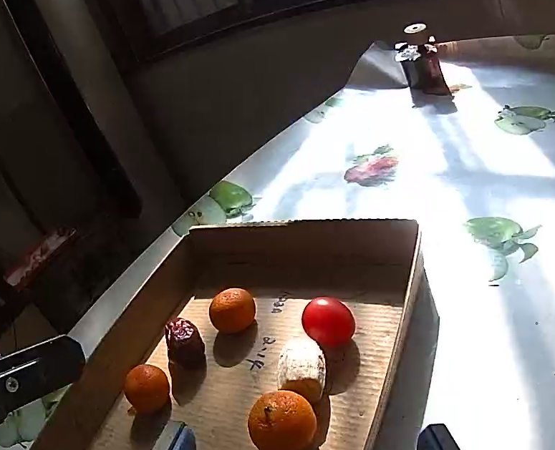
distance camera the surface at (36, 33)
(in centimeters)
151.1cm.
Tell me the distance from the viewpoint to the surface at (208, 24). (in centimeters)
173.5cm.
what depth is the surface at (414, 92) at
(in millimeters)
610mm.
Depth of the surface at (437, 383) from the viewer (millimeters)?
216mm.
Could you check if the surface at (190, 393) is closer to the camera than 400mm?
Yes.
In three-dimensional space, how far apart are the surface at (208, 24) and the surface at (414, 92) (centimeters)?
139.7cm.
